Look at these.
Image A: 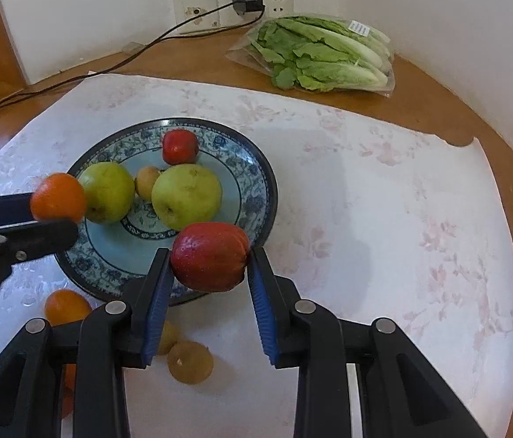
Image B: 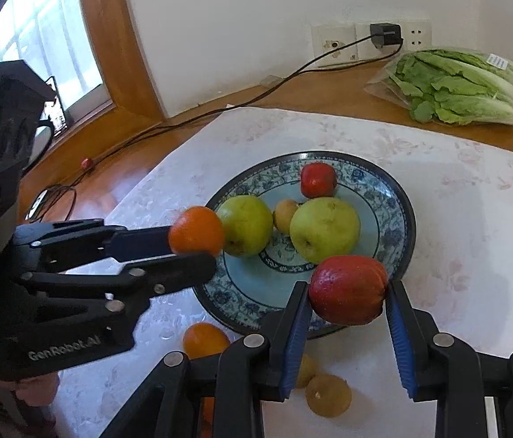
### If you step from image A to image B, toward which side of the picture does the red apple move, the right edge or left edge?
right edge

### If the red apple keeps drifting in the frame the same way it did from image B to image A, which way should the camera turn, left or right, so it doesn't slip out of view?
left

